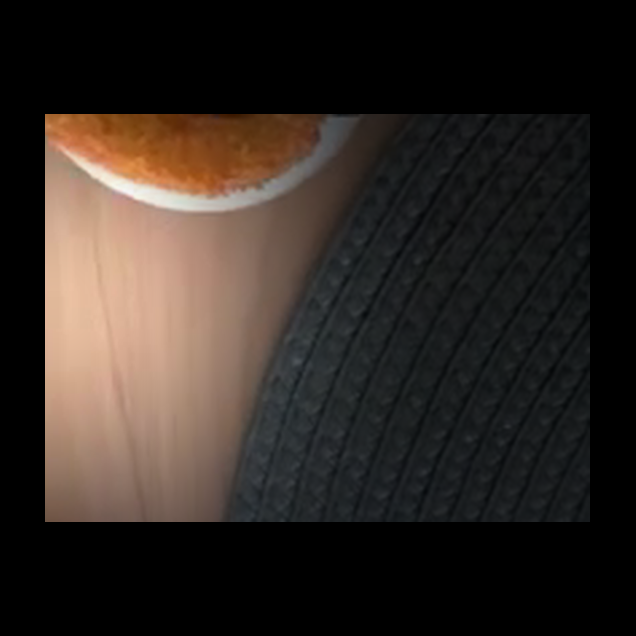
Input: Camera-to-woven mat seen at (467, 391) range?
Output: 0.148 m
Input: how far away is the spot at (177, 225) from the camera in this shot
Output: 0.140 m
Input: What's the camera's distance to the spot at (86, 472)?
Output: 0.157 m
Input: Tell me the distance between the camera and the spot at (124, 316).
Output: 0.146 m
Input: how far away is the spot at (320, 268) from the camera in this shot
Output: 0.140 m
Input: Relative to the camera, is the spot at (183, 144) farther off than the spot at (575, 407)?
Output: no
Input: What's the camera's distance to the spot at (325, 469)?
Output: 0.155 m
